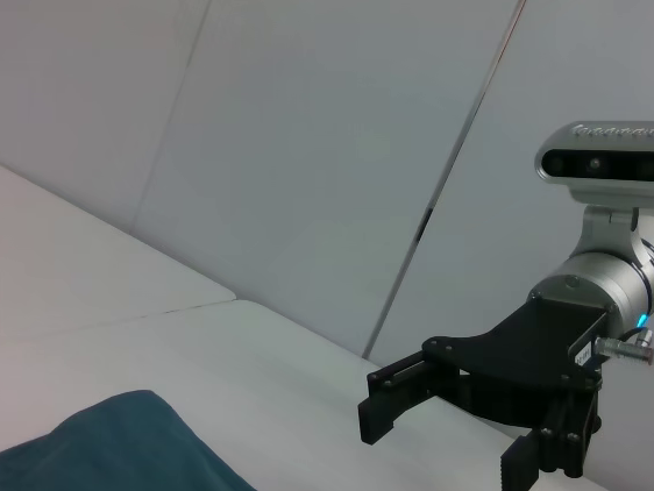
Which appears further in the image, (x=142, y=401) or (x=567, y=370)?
(x=142, y=401)

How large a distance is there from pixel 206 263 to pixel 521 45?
0.47 metres

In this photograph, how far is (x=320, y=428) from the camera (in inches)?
24.87

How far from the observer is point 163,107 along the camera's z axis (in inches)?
37.86

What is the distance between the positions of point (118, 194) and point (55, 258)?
0.24 metres

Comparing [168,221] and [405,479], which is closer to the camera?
[405,479]

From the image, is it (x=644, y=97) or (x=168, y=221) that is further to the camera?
(x=168, y=221)

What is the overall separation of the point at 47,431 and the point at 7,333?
140mm

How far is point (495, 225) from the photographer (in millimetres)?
799

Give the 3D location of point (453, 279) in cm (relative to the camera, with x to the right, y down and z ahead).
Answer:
(14.6, 4.0, 82.4)

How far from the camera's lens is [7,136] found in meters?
1.06

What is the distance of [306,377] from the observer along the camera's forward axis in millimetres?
737

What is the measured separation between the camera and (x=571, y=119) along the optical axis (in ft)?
2.48

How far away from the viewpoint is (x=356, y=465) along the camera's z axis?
0.59m

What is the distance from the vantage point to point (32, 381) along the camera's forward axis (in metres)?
0.51

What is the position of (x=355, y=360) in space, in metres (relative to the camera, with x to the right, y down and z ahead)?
(0.035, 0.140, 0.862)

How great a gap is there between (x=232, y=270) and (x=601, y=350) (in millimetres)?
611

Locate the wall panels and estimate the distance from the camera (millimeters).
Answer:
(327, 149), 872 millimeters
